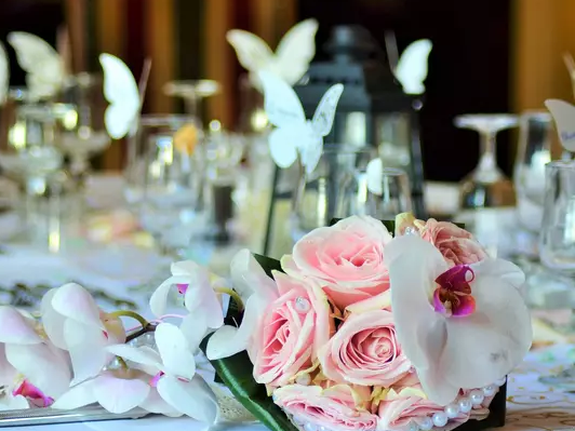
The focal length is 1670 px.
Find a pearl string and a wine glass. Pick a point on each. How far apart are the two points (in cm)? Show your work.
Pearl string: pixel (415, 425), depth ≈ 115.5 cm
Wine glass: pixel (82, 122), depth ≈ 235.6 cm
Gap in the image plane ≈ 45.1 cm
Depth gap = 235.6 − 115.5 = 120.1 cm
Distance = √(gap in the image plane² + depth gap²) = √(45.1² + 120.1²) = 128.3 cm
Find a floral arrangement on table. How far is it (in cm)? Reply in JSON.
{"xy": [269, 339], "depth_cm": 116.6}
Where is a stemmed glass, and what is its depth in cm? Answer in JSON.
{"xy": [35, 164], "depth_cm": 206.4}
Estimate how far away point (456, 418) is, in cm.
116.0
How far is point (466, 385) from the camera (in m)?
1.12
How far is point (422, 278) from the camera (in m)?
1.11
